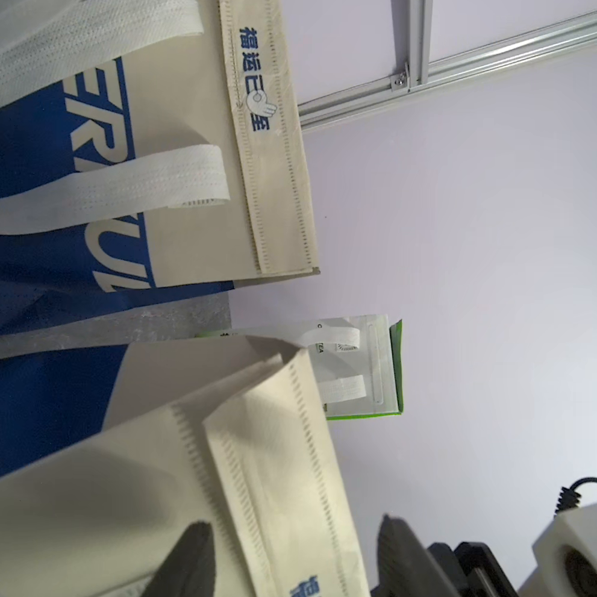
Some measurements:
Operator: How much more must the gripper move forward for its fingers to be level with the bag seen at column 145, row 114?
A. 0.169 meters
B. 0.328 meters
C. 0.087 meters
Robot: A
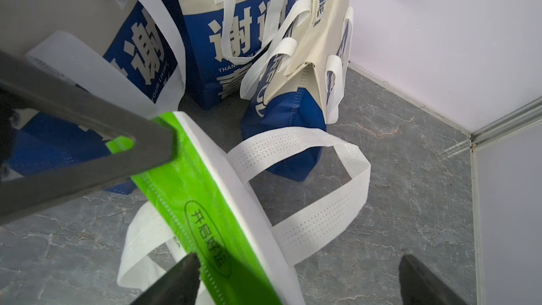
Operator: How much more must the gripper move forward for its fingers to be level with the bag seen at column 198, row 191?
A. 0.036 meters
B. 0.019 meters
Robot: B
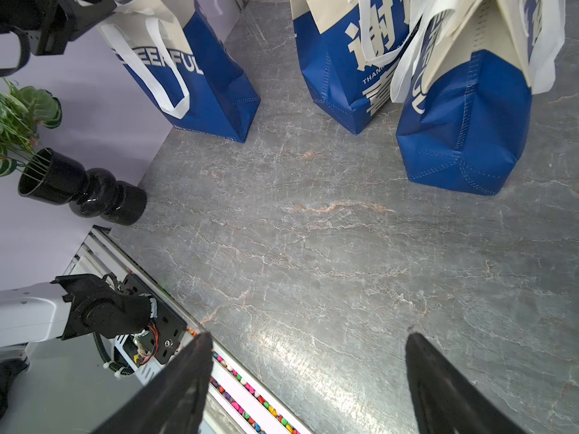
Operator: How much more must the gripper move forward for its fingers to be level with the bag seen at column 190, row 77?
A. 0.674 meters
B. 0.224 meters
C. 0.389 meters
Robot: C
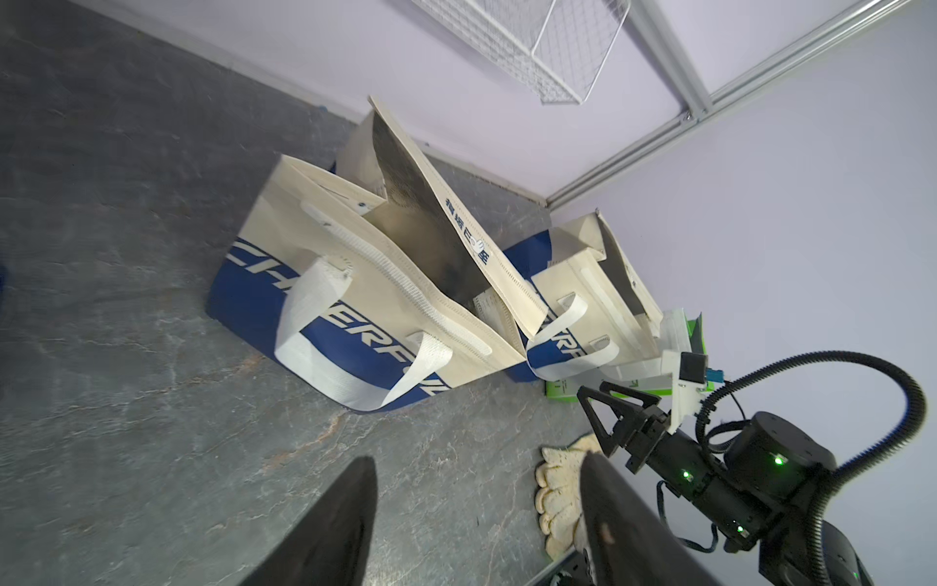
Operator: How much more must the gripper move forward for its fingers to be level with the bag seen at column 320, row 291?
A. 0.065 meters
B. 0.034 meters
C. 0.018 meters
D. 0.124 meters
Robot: D
